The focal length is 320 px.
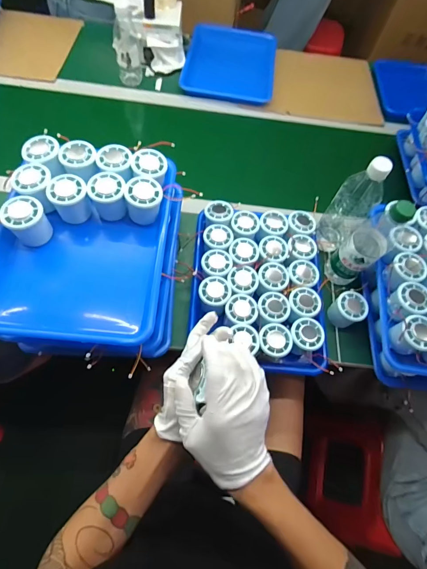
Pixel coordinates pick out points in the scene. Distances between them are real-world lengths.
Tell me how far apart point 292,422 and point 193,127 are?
0.820 m

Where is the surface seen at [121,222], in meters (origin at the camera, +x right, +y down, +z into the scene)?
(-0.156, -0.106, 0.548)

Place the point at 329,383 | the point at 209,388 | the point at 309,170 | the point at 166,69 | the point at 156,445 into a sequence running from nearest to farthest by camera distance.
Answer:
the point at 209,388
the point at 156,445
the point at 309,170
the point at 166,69
the point at 329,383

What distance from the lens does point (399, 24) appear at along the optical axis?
1.450 m

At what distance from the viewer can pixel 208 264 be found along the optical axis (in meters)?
0.591

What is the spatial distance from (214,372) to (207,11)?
5.213 feet

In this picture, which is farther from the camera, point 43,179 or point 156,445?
point 43,179

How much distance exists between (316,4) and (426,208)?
1.198 m

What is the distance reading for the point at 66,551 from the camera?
34.8 cm

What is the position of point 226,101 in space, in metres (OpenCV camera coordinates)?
(0.035, -0.502, 0.886)

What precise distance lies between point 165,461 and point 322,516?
0.896 metres

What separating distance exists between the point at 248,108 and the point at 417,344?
0.714 meters

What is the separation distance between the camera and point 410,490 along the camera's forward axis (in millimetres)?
697

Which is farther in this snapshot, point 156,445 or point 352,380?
point 352,380

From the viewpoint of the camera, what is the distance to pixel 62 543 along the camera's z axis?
0.353m

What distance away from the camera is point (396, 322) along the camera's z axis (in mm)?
549

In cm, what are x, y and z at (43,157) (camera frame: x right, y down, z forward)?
(-26.9, -20.0, 50.9)

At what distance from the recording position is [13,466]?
1197 mm

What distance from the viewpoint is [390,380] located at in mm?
565

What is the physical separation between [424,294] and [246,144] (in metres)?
0.592

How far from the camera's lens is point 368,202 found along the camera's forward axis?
0.572 meters

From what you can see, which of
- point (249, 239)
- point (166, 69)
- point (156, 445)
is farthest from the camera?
point (166, 69)

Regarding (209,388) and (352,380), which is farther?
(352,380)
